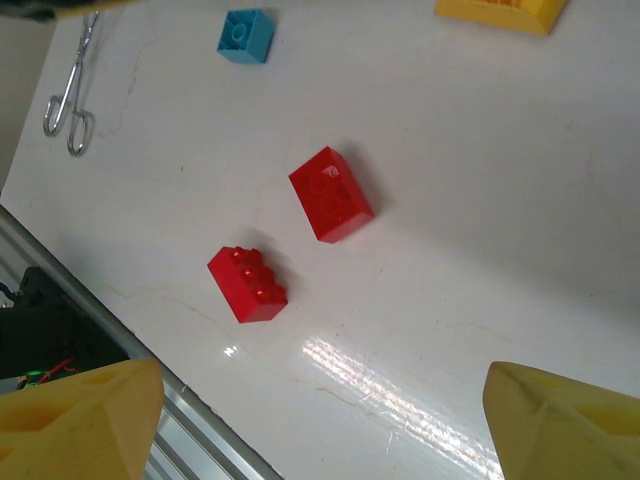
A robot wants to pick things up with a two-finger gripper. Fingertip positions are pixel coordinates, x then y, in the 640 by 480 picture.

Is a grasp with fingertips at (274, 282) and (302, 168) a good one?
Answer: No

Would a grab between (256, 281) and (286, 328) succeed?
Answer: No

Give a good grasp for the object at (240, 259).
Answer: [[243, 337], [269, 227]]

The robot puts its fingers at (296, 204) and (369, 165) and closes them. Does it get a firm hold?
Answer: Yes

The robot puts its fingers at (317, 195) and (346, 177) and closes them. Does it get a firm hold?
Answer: No

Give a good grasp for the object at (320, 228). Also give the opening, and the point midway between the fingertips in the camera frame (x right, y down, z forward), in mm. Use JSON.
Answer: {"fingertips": [[303, 221], [373, 173]], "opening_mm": 55, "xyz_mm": [12, -26, 245]}

